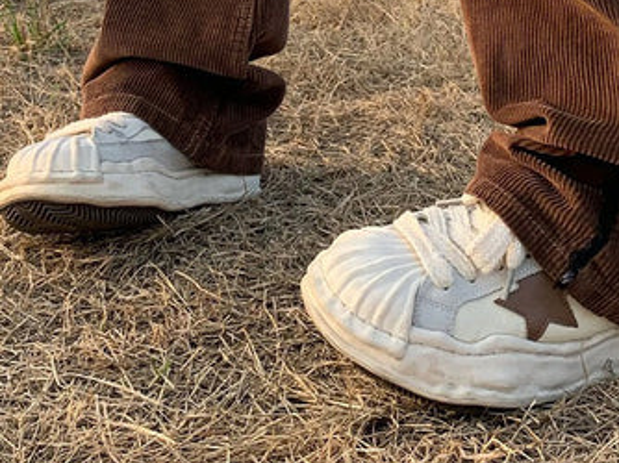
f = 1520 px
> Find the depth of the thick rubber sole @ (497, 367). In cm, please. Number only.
109.1
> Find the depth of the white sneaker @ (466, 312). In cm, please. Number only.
109.8
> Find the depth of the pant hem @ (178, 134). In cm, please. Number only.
133.4
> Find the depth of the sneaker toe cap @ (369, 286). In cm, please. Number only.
110.3
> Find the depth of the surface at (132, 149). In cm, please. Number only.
129.9
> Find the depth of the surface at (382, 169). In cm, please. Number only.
153.9
